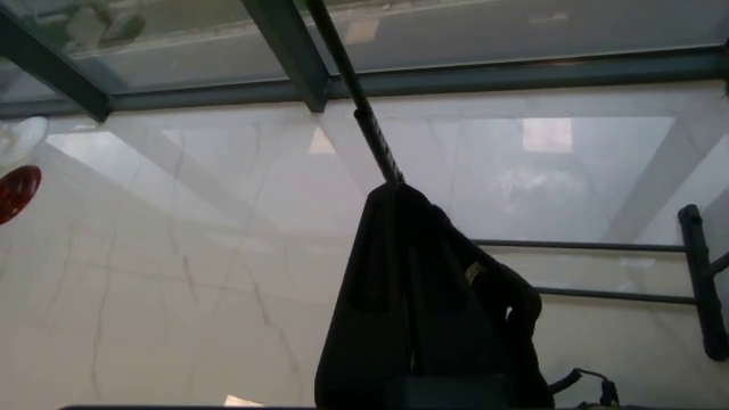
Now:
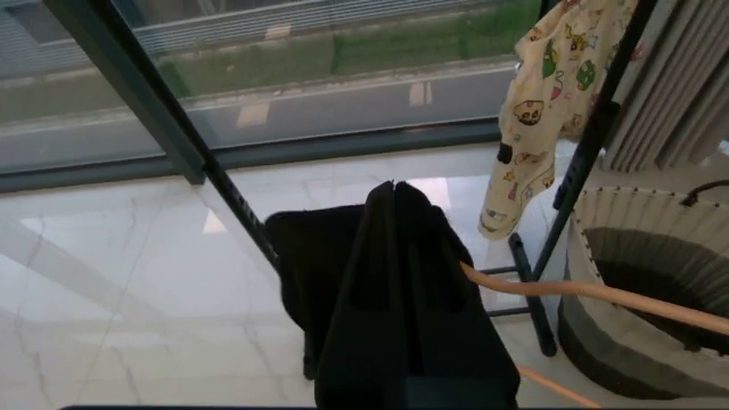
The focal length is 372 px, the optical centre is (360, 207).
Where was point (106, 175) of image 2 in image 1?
[234, 97]
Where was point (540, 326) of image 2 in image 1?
[708, 323]
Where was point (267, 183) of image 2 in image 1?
[388, 117]
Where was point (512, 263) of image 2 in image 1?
[681, 242]
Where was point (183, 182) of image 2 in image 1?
[304, 109]
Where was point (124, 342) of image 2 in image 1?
[252, 259]
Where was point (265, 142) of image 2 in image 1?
[389, 70]
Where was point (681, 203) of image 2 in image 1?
out of view
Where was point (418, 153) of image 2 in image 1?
[569, 91]
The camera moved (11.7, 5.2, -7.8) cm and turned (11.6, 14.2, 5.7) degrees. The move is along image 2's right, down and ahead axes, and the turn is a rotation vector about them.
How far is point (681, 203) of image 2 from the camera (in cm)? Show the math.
Same point in image 1: out of view, so can't triangulate
Estimated depth ≈ 80.4 cm
